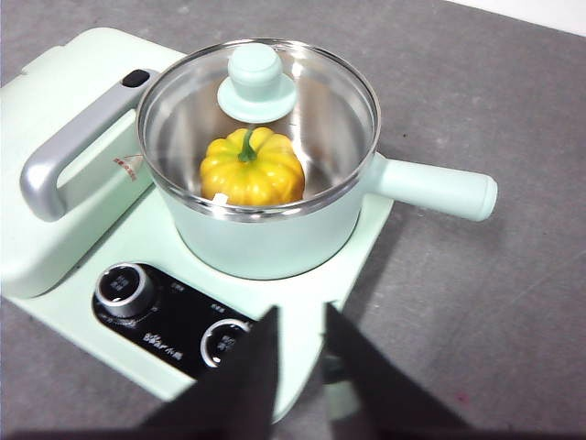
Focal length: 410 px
- depth from camera for point (260,275)
Use inches. Round it.
= 12
- Depth estimate for point (262,356), please. Use inches. Round it.
= 4
- distance from point (260,275) to point (65,399) (inches)? Round it.
= 7
- How much is the distance from point (262,356) to point (85,71) (inches)? Round it.
= 15
